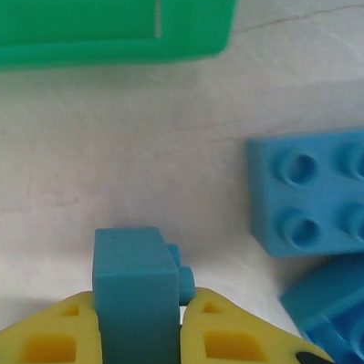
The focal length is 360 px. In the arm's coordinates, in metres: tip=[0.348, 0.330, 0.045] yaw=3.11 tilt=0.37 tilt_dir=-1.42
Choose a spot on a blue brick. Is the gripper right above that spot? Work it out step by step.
Blue brick: at (134, 277)
Where the gripper would land: (140, 313)
Gap right in the picture ≈ 0.000 m
Gap up in the picture ≈ 0.013 m
Picture right, in the arm's axes = (cos(yaw), sin(yaw)) = (cos(3.11), sin(3.11)) = (-1.000, 0.032)
Picture up, in the arm's axes = (-sin(yaw), cos(yaw)) = (-0.032, -1.000)
Move = gap right · picture right + gap up · picture up = 0.000 · (-1.000, 0.032) + 0.013 · (-0.032, -1.000) = (0.000, -0.013) m
Goal = tip + move = (0.348, 0.330) + (0.000, -0.013) = (0.348, 0.317) m
Distance to move = √(0.000² + (-0.013)²) = 0.013 m
Lined up (within 0.02 m)? 0.013 < 0.02, so yes
